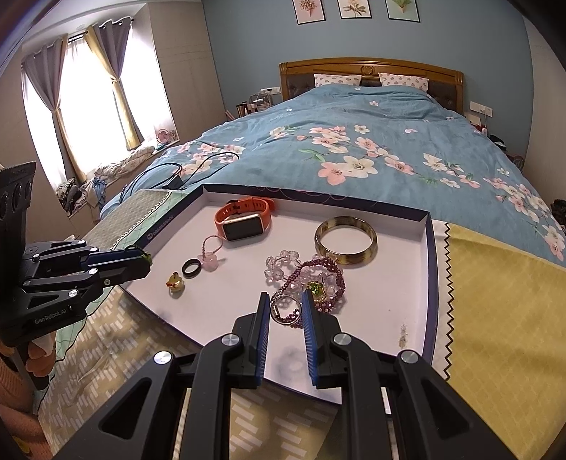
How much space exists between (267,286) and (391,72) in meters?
2.14

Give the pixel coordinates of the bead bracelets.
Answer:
(312, 279)

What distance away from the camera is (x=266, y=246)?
22.9cm

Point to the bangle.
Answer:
(346, 240)

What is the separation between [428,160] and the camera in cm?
58.6

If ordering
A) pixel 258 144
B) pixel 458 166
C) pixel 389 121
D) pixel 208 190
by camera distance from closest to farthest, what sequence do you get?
pixel 208 190
pixel 458 166
pixel 258 144
pixel 389 121

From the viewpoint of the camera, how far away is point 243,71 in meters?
2.15

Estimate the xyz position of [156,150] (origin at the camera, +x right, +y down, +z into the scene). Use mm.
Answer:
(-1368, -880, 2008)

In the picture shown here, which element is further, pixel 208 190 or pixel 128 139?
pixel 128 139

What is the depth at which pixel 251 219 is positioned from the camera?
23.0 cm

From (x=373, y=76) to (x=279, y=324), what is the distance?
2167 mm

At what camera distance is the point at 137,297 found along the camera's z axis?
19.6cm

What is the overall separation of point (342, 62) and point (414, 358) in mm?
2309

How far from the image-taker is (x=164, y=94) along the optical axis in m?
1.82

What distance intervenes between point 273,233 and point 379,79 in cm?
202.9

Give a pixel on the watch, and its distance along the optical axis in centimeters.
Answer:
[243,219], 22.9 centimeters

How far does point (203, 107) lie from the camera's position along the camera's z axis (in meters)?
2.32

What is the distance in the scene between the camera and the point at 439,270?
168mm

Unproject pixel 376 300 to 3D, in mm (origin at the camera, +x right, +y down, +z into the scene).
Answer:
(76, 56, 161)

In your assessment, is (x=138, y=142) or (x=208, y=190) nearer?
(x=208, y=190)

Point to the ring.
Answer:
(192,266)

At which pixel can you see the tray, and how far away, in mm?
(429, 247), 167 mm
